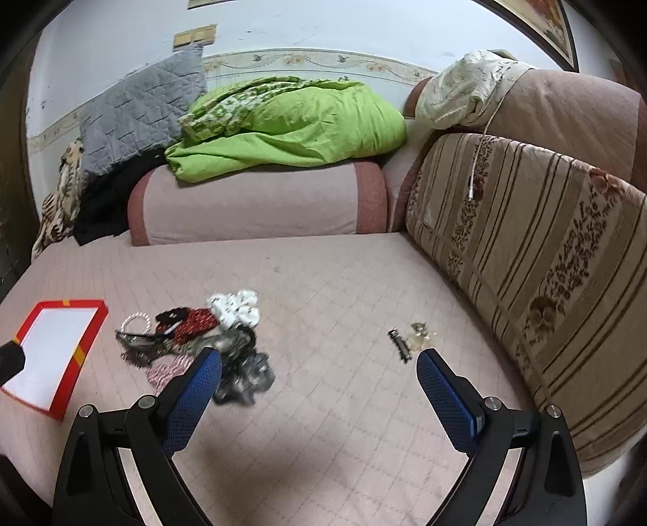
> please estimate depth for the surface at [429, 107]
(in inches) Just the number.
18.7
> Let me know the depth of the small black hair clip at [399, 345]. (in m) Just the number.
0.344
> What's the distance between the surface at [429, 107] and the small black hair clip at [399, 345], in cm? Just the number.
57.6
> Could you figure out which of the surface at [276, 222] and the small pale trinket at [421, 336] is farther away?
surface at [276, 222]
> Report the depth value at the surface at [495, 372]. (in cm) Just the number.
28.6
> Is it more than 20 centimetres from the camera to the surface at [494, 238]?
yes
